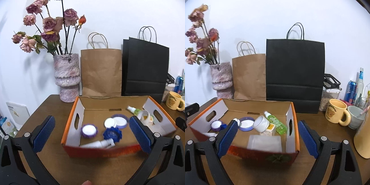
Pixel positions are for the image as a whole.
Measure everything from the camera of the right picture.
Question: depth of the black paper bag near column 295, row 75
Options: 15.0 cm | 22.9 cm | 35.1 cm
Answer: 35.1 cm

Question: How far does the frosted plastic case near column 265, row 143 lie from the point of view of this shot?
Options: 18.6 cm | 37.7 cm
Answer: 18.6 cm

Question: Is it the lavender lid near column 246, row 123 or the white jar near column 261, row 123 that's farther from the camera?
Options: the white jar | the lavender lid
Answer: the lavender lid

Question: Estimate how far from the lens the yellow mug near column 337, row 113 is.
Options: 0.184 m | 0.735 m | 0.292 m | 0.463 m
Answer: 0.292 m

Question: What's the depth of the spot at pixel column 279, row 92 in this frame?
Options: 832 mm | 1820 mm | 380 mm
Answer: 380 mm

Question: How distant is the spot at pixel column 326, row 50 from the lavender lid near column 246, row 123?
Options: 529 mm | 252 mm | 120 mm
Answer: 529 mm

